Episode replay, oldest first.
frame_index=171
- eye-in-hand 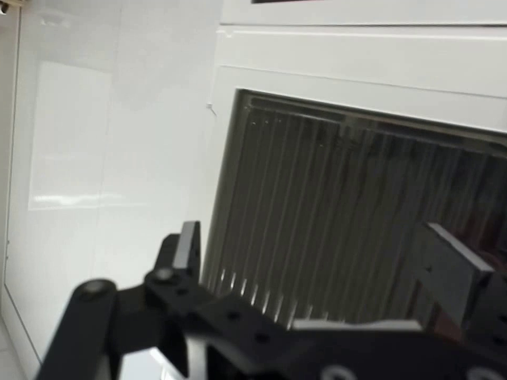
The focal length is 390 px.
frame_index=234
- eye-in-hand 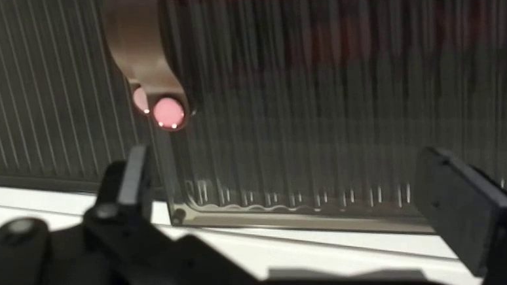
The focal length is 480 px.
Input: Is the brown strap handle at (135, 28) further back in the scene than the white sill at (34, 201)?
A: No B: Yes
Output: A
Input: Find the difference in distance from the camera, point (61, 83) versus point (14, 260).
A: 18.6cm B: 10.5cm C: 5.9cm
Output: A
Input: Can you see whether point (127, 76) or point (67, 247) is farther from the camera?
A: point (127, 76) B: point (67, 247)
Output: A
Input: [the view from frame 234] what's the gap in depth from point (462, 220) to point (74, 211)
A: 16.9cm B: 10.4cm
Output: A
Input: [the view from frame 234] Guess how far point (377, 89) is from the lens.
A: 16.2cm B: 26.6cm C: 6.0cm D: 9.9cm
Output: B
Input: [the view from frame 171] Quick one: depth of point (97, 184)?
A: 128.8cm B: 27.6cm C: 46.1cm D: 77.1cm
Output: A
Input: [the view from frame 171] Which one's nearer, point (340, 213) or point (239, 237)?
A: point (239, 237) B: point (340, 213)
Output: B
